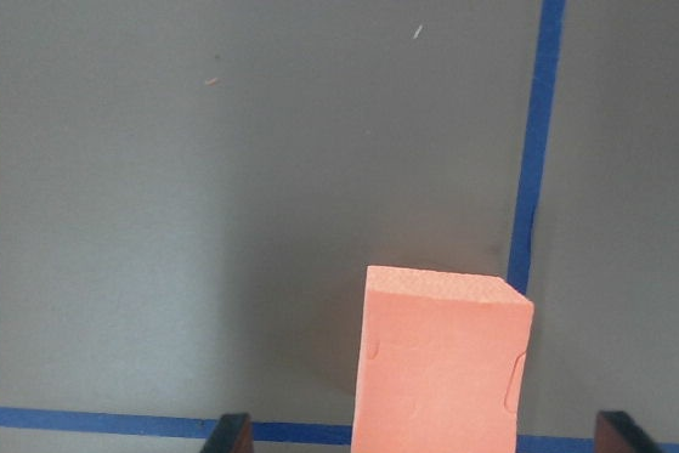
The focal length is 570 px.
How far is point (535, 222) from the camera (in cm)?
24.9
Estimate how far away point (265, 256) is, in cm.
25.0
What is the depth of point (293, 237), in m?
0.249
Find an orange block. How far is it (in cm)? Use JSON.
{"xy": [442, 368], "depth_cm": 19.9}
